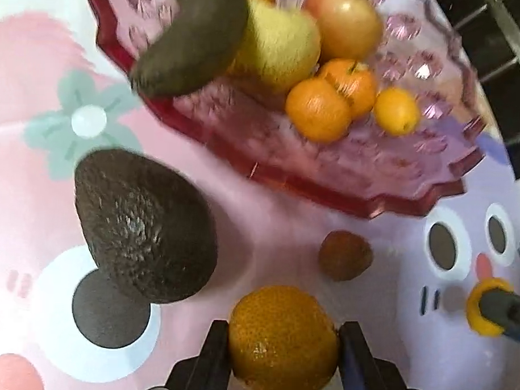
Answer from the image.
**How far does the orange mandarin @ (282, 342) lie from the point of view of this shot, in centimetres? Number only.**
9.9

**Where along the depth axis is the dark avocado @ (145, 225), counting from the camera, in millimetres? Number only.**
125

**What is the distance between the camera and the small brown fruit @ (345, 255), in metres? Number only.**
0.194

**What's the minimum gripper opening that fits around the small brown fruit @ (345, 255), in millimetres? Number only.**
32

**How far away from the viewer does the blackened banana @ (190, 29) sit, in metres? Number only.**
0.108

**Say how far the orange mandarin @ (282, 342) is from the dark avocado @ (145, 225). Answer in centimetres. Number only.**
6.8

